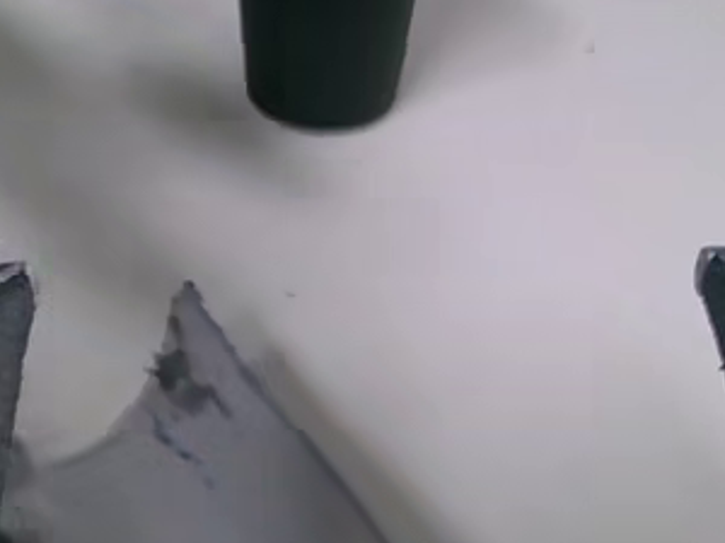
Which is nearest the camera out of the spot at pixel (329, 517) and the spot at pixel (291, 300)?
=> The spot at pixel (329, 517) is closer.
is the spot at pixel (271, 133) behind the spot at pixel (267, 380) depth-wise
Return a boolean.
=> true
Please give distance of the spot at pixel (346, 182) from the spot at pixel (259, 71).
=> About 5.4 cm.
